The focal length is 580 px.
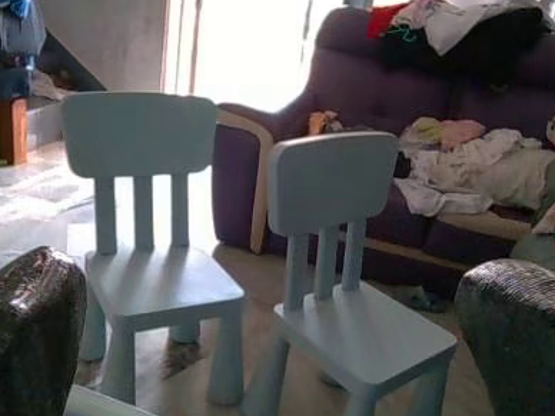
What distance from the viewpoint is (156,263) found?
1.328 meters

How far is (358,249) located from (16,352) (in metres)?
1.290

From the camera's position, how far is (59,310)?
81 millimetres

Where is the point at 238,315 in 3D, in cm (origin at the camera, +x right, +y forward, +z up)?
(-8.9, 126.5, -23.7)

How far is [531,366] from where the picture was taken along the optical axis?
0.272 ft

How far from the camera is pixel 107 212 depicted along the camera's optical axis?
4.289 feet

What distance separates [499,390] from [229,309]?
1.171 meters

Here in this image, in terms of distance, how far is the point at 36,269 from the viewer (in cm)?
8.4

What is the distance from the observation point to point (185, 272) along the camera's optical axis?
4.286ft

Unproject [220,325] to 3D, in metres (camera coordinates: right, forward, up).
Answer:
(-0.128, 1.272, -0.261)

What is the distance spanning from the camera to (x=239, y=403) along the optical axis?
1340 millimetres

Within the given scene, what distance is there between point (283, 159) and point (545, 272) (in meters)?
0.990

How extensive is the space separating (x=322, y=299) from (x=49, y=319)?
1236 mm

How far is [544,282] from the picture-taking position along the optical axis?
0.299 feet

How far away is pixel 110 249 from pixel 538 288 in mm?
1316

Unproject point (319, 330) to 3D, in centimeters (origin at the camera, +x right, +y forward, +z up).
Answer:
(8.2, 117.6, -25.0)

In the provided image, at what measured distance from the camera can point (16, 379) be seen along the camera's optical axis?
6.7 cm

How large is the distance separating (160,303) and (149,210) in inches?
10.76
